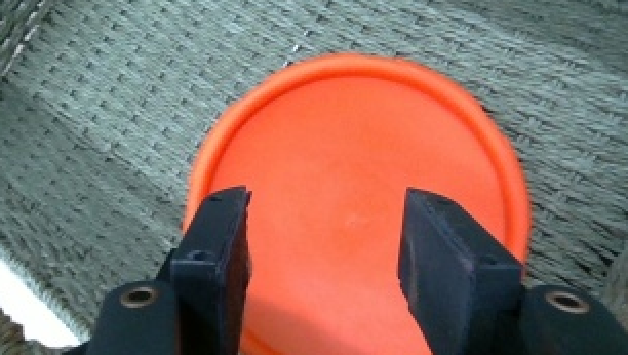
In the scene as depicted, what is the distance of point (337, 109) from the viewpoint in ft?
0.719

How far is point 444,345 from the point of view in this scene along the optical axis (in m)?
0.082

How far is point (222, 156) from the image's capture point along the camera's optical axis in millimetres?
221

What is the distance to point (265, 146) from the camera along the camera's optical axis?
0.723ft

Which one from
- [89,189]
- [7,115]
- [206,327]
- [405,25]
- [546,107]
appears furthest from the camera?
[7,115]

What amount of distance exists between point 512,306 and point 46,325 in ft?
0.904

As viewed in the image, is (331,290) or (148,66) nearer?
(331,290)

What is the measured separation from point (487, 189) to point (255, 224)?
0.346 feet

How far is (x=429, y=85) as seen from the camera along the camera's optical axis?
0.211 m

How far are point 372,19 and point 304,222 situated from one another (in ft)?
0.398

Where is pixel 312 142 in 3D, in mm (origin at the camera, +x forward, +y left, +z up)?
(219, 1, 17)

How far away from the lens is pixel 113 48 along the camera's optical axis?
0.290 meters

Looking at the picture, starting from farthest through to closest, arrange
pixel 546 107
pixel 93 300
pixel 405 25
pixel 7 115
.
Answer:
pixel 7 115 → pixel 405 25 → pixel 546 107 → pixel 93 300

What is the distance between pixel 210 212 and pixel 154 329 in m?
0.033

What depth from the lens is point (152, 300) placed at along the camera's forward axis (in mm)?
67

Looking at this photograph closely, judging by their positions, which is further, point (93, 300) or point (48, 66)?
point (48, 66)

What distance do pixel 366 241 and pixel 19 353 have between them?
14.0cm

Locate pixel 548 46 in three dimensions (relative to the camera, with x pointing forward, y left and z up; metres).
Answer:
(0.225, -0.113, 0.063)

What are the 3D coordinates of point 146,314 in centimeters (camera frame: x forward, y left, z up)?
(6.3, 2.5, -2.0)

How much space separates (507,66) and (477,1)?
4.1cm

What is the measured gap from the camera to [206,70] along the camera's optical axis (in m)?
0.269

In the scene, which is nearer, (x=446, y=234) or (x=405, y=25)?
(x=446, y=234)

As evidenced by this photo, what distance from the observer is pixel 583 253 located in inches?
7.85
